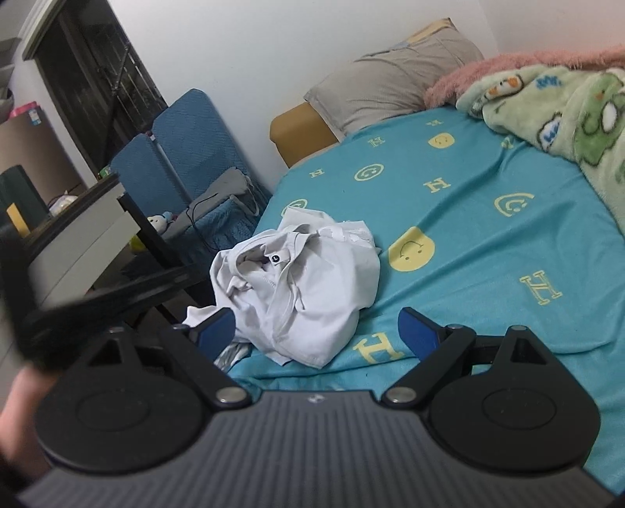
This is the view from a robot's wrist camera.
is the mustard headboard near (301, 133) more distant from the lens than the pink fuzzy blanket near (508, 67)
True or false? true
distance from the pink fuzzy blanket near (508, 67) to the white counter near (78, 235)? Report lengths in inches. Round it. ~45 inches
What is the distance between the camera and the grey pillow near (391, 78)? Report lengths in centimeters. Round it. ~88 centimeters
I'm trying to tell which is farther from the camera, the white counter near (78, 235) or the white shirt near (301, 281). the white counter
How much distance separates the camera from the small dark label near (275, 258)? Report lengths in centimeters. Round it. ~37 centimeters
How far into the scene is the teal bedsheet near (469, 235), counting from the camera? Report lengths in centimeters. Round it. ~36 centimeters
